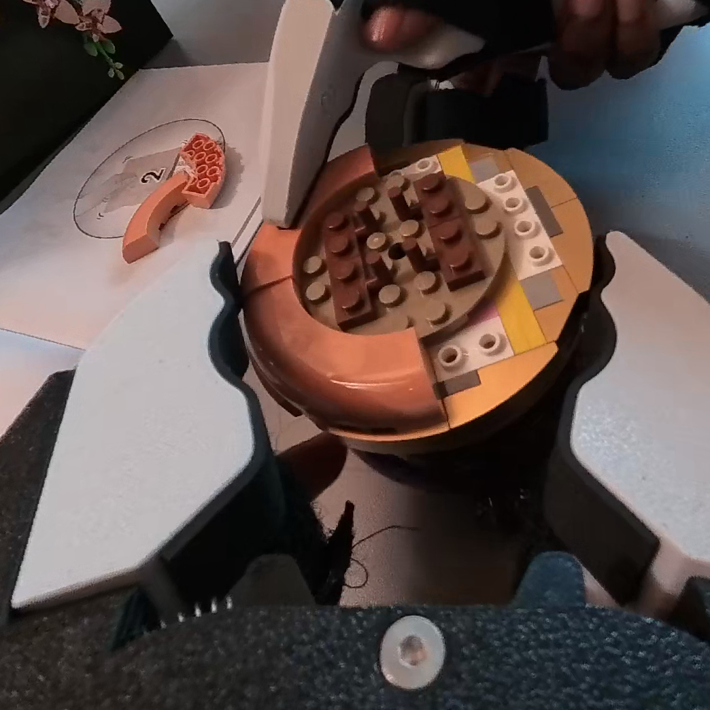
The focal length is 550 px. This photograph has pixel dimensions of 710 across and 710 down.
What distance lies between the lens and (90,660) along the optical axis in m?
0.06

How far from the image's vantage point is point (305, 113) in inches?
4.83

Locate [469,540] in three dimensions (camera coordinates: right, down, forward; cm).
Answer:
(3.2, 4.8, 15.5)

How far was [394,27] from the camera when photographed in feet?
0.41

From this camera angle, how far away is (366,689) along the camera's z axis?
53mm

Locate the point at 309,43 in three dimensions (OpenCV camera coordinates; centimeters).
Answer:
(-1.1, -7.5, 12.2)

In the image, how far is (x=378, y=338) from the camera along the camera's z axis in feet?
0.37

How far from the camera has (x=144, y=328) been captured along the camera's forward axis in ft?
0.33

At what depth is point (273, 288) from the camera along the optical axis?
0.415 ft

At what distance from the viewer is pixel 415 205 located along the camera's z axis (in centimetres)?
12.5

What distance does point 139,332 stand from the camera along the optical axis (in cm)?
10.0
